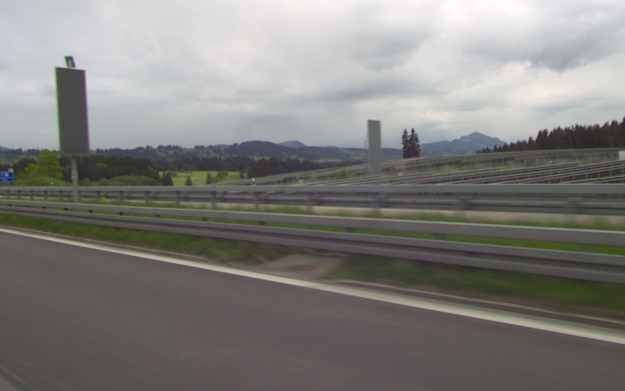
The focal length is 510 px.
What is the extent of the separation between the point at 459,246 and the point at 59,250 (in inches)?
397

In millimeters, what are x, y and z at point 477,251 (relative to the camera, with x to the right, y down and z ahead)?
(2176, 720, 6671)

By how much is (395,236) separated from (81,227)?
33.5ft

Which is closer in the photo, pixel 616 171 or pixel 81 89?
pixel 81 89

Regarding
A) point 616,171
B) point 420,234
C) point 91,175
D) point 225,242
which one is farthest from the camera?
point 91,175

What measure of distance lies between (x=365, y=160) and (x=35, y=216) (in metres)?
19.9

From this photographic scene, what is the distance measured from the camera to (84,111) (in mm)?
19604

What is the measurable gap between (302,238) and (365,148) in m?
24.4

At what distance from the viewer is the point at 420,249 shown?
284 inches

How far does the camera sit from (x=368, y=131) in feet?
107

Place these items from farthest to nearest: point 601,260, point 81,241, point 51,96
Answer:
1. point 51,96
2. point 81,241
3. point 601,260

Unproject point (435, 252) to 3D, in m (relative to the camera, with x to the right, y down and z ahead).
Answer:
(1.73, 0.77, 7.07)

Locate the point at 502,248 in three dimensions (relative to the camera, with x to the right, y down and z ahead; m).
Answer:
(2.39, 0.64, 6.34)

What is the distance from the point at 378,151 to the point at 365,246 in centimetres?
2574

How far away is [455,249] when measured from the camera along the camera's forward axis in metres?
6.87

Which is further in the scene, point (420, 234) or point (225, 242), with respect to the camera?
point (225, 242)

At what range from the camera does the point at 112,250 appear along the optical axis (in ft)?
40.6

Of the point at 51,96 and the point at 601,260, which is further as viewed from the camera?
the point at 51,96

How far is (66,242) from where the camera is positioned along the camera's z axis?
14.4 metres

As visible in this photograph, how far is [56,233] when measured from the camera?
15865 millimetres

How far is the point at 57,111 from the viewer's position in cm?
1900

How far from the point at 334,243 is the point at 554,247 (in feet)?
10.8

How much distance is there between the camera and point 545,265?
5.98 meters
